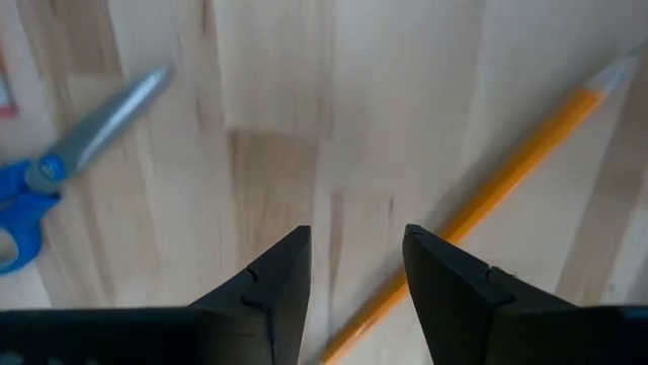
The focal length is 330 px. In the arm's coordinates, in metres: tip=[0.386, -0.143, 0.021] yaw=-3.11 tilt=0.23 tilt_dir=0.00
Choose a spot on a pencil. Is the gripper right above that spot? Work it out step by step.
Pencil: at (588, 96)
Spot straight below the gripper: (371, 209)
Offset right in the picture ≈ 0.064 m
Offset up in the picture ≈ 0.046 m
Picture right, in the arm's axes = (cos(yaw), sin(yaw)) = (cos(-3.11), sin(-3.11)) = (-1.000, -0.032)
Picture up, in the arm's axes = (-sin(yaw), cos(yaw)) = (0.032, -1.000)
Move = offset right × picture right + offset up × picture up = 0.064 × (-1.000, -0.032) + 0.046 × (0.032, -1.000) = (-0.063, -0.048) m
Goal = tip + move = (0.386, -0.143) + (-0.063, -0.048) = (0.323, -0.191) m
Distance to move = √((-0.063)² + (-0.048)²) = 0.079 m
Lined up (within 0.02 m)? 0.079 ≥ 0.02, so no
